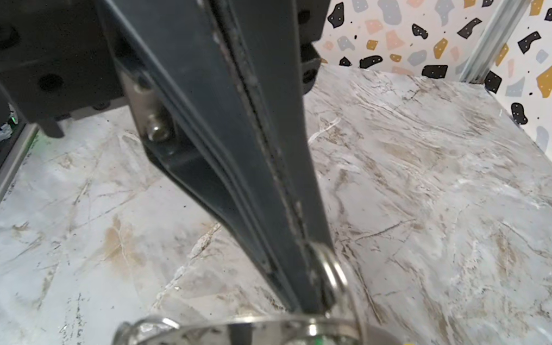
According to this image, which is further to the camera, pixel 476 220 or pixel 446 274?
pixel 476 220

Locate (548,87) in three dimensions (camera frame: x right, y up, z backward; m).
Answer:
(0.471, 0.137, -0.610)

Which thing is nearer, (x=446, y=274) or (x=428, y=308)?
(x=428, y=308)

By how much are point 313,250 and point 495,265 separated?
1.312 ft

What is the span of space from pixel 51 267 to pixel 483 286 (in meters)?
0.402

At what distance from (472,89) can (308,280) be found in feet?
2.434

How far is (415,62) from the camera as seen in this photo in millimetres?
744

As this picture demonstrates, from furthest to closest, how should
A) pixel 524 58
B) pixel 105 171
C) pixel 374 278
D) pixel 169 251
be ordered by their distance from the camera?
pixel 524 58
pixel 105 171
pixel 374 278
pixel 169 251

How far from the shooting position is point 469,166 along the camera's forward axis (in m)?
0.512

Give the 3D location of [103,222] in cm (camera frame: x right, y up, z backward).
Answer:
(-15.5, -4.2, -33.8)

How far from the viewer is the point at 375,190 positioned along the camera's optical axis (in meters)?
0.437

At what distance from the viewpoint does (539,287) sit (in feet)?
1.261

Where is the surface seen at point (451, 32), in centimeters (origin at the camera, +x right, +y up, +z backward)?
(35.0, 26.1, -70.7)

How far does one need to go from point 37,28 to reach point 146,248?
0.271m

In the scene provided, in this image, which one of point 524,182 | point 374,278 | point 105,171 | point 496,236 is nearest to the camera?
point 374,278

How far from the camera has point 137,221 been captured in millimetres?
345

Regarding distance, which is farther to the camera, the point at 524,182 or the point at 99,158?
the point at 524,182

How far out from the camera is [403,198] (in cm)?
43.9

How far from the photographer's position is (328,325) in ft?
0.263

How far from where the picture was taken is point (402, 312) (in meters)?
0.334

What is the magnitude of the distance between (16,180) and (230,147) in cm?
35.8

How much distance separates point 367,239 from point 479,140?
31.0 centimetres

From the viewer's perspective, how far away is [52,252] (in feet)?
1.014
